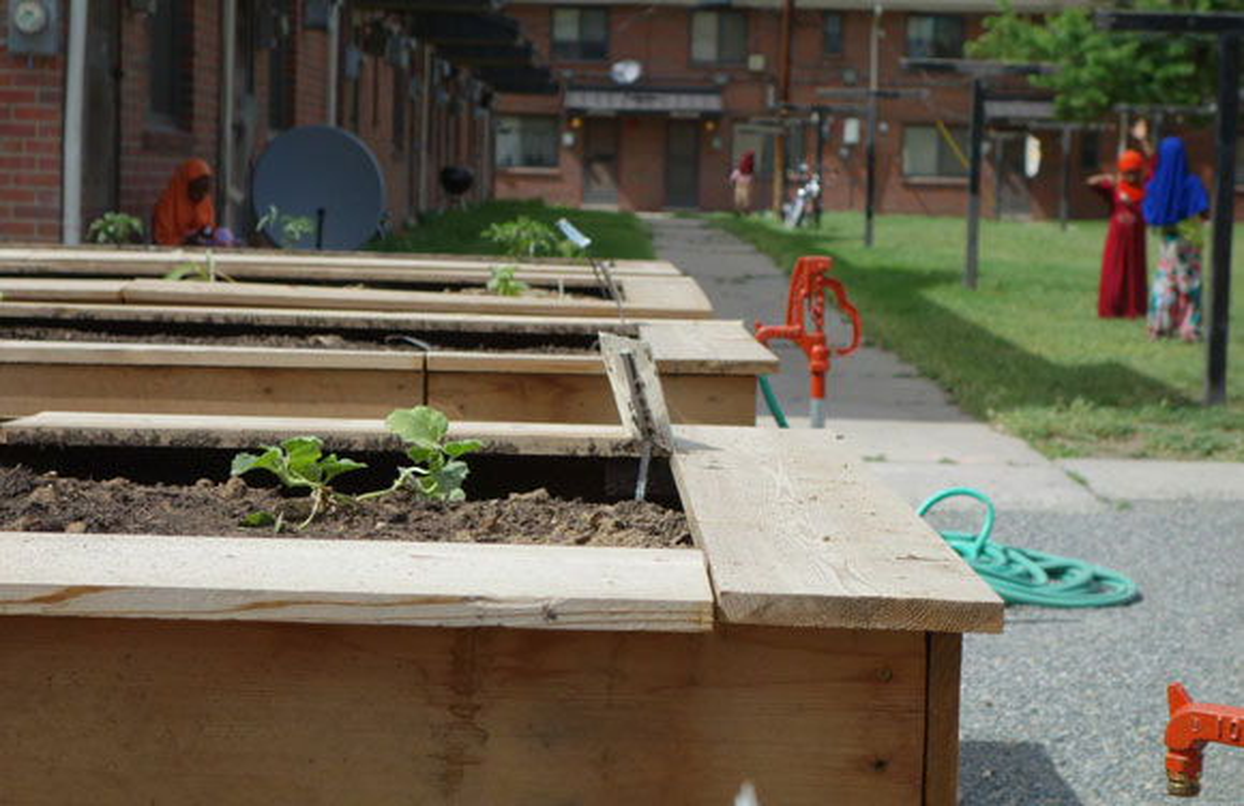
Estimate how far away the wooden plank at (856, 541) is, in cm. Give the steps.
Opposite edges: (712, 589), (1001, 599)
Actual span: about 35.2 cm
Span in the image = sqrt((1001 - 712)^2 + (599 - 589)^2) = 289 px
Focal length: about 1850 px
Distance from the camera = focal length * actual span / span in the image = 1850 * 35.2 / 289 = 225.3 cm
